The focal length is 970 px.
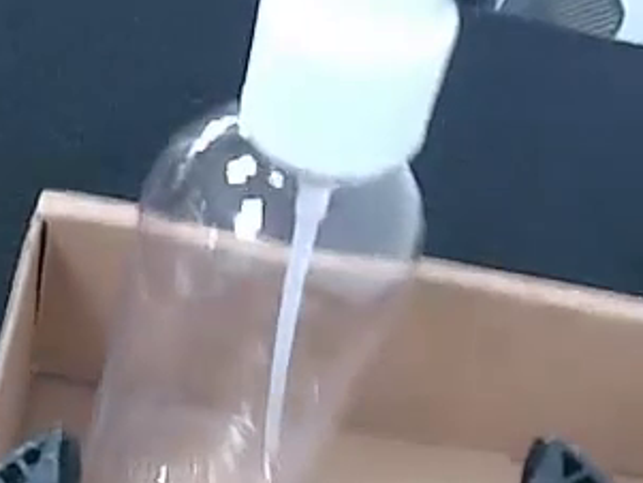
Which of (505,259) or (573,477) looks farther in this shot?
(505,259)

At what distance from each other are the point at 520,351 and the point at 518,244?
0.316 feet

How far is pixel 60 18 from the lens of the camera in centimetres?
33.8

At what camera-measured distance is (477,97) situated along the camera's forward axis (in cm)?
37.3

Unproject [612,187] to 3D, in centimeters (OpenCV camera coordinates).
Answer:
(9.8, -1.8, 35.2)

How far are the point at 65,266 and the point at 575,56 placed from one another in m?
0.259

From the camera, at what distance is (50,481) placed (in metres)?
0.112

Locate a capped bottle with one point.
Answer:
(206, 392)

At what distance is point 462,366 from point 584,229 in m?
0.116

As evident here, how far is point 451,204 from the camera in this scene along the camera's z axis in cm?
32.8

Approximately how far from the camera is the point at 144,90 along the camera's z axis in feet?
1.064

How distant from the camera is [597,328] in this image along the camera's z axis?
0.226 meters

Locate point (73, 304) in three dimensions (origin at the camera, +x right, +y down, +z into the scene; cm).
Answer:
(-5.8, 1.5, 22.3)

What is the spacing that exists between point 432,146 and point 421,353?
0.128 m

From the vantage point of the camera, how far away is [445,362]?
235 mm

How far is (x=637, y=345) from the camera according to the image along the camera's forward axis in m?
0.228
